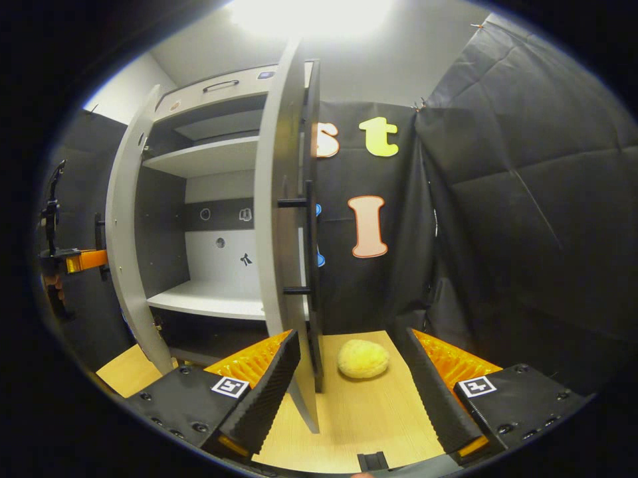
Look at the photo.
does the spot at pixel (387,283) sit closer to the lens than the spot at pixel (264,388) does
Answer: No.
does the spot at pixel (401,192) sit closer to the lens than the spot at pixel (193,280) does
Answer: No.
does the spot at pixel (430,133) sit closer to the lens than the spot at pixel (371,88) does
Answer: Yes.
